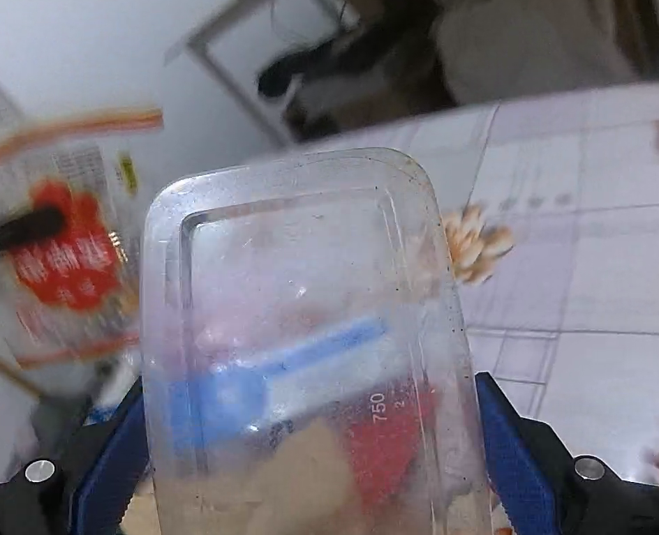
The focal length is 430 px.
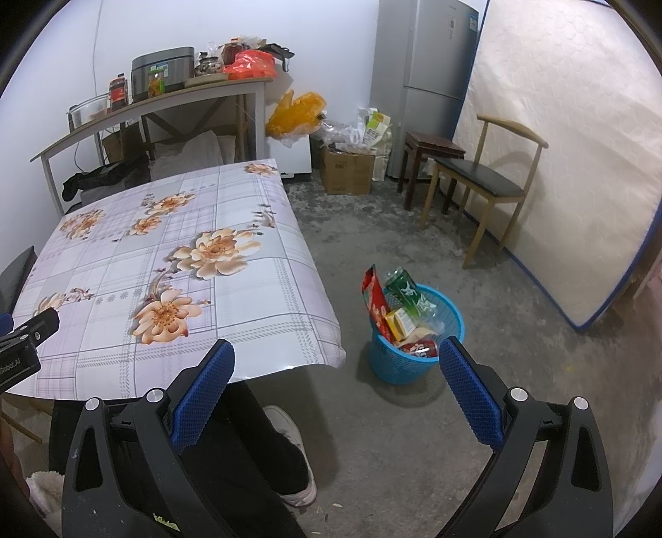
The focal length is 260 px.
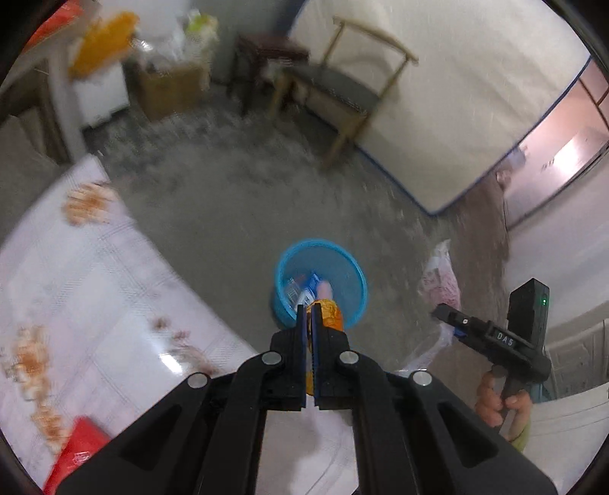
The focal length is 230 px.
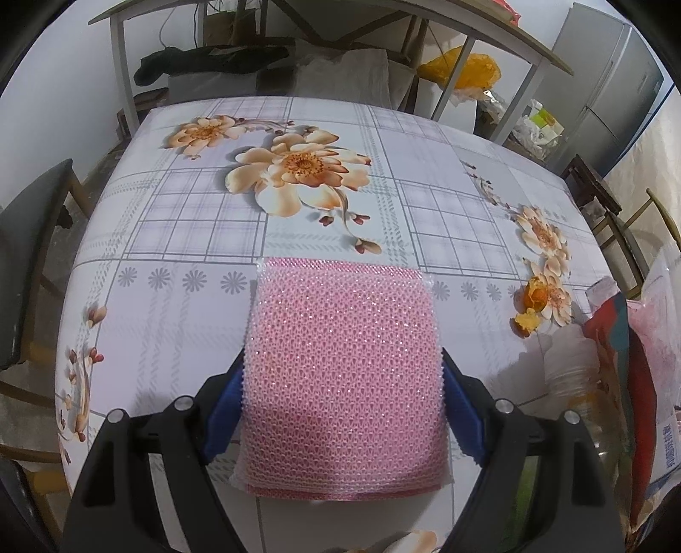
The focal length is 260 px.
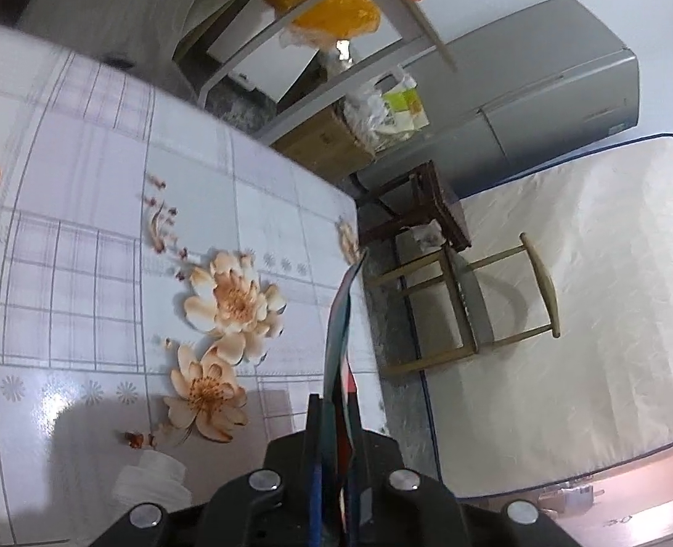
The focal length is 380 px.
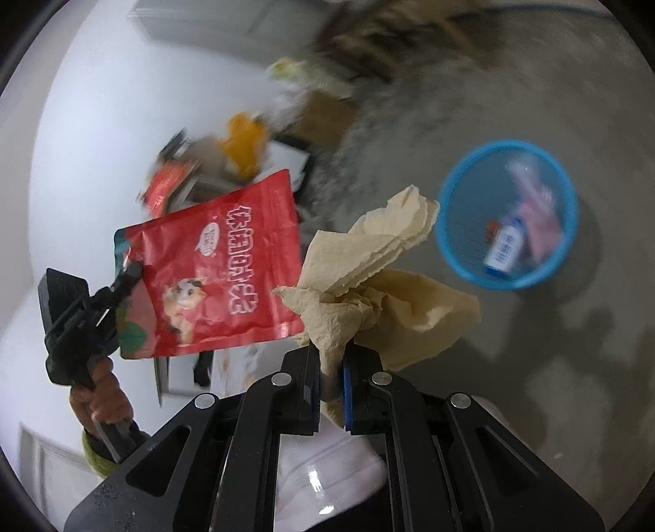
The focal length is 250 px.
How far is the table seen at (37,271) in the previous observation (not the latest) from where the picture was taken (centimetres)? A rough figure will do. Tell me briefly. Its depth is about 18 centimetres.
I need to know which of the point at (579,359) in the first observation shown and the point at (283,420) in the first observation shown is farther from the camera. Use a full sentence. The point at (579,359) in the first observation shown sits farther back.
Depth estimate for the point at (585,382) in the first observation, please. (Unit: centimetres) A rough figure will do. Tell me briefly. It's roughly 19 centimetres from the lens.
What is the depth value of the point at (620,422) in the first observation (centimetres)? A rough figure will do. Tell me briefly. Somewhere near 17 centimetres.
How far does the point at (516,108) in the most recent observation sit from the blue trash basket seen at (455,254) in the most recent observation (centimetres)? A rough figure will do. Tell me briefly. Best guess: 59 centimetres.
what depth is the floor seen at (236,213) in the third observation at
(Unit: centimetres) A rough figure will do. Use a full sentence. The floor seen at (236,213) in the third observation sits about 84 centimetres away.
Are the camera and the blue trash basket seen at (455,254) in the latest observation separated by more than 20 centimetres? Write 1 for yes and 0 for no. 1
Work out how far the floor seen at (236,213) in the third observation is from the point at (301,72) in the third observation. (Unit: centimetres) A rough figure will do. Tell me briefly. That's roughly 63 centimetres.
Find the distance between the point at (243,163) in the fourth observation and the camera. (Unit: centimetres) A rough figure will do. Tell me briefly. Around 19 centimetres.
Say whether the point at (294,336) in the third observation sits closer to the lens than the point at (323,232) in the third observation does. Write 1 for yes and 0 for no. 1
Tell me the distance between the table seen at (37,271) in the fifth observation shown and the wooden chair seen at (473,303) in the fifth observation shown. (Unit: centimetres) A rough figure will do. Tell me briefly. My estimate is 135 centimetres.
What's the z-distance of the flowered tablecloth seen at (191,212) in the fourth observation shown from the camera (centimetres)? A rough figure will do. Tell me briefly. Roughly 16 centimetres from the viewpoint.
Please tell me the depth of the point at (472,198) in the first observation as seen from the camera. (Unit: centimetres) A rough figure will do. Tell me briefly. It's roughly 34 centimetres from the lens.
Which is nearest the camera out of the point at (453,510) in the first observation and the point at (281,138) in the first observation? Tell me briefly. The point at (453,510) in the first observation is nearer.
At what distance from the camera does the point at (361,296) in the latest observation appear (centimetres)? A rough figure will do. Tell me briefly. Close to 11 centimetres.
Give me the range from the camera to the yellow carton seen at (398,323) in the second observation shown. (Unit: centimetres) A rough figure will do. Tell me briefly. 60 centimetres or so.
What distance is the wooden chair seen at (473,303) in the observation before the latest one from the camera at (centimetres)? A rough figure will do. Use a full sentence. The camera is 134 centimetres from the wooden chair seen at (473,303) in the observation before the latest one.
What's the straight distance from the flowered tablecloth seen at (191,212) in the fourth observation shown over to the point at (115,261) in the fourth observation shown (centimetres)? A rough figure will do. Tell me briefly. The distance is about 7 centimetres.
